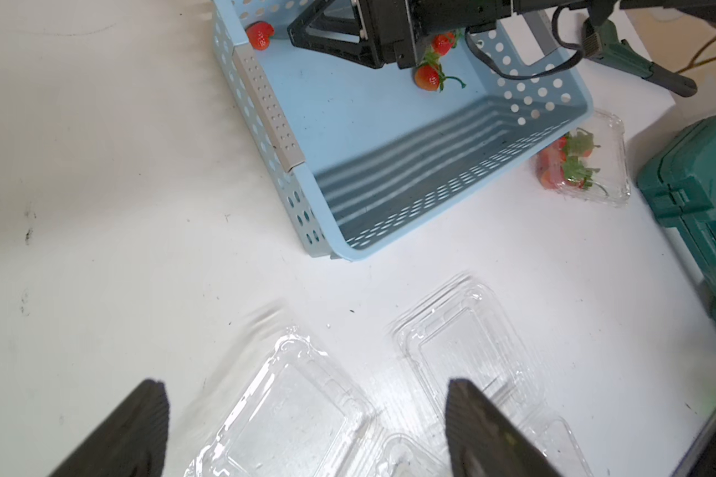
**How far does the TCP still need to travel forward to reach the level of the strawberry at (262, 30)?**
28.6 cm or so.

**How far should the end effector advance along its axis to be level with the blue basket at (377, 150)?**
Roughly 25.8 cm ahead of the tips.

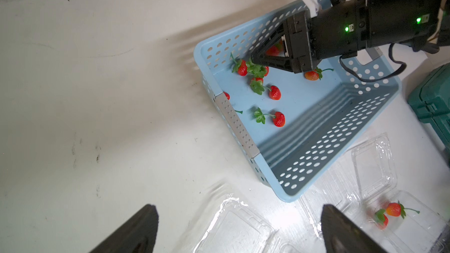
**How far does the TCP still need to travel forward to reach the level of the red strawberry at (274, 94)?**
22.0 cm or so.

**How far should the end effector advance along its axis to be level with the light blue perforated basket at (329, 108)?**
Roughly 24.6 cm ahead of the tips.

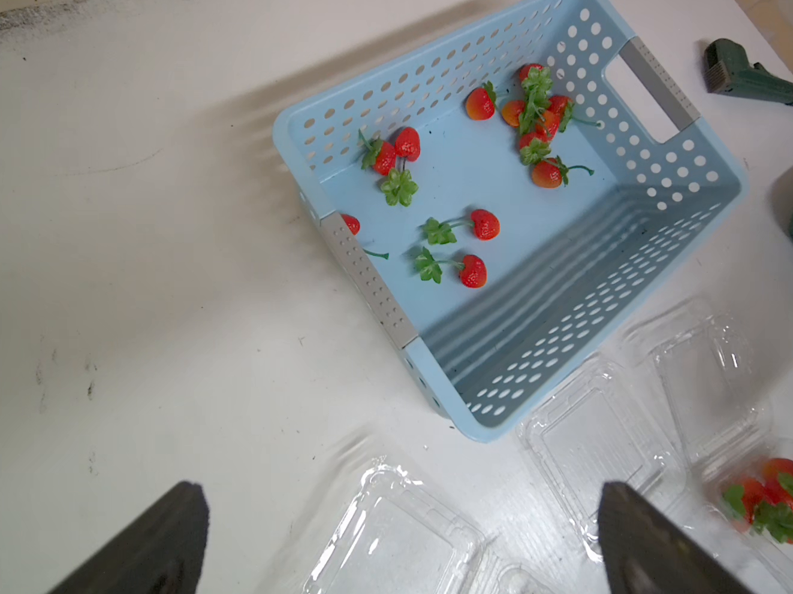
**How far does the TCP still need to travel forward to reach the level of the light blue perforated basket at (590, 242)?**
26.6 cm or so.

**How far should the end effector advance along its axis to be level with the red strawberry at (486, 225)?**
Roughly 24.3 cm ahead of the tips.

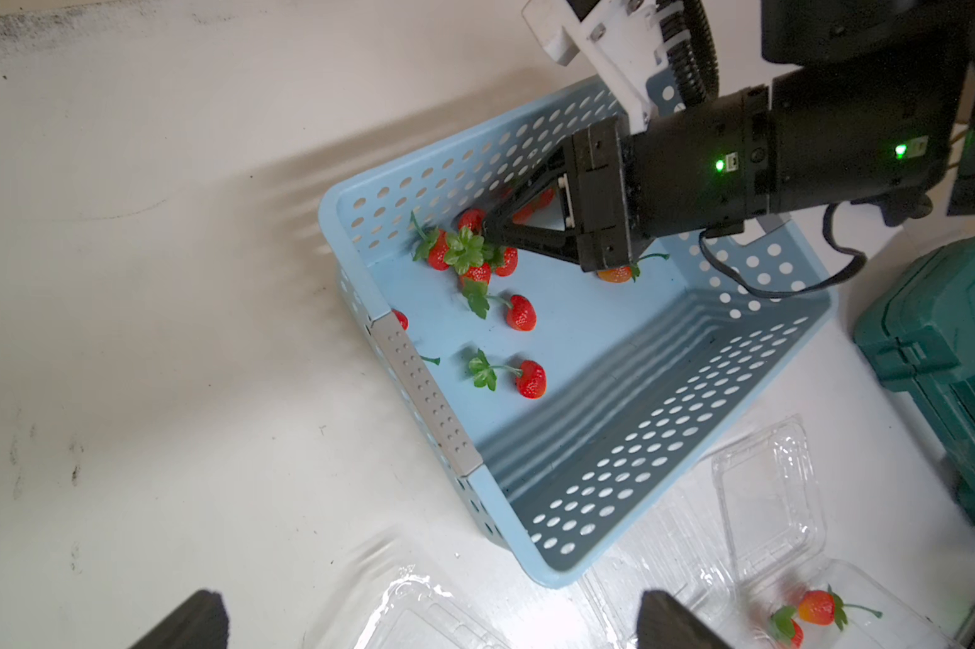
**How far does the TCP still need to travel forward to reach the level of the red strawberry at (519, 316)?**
22.1 cm or so.

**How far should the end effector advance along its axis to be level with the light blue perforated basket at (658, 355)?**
Roughly 24.5 cm ahead of the tips.

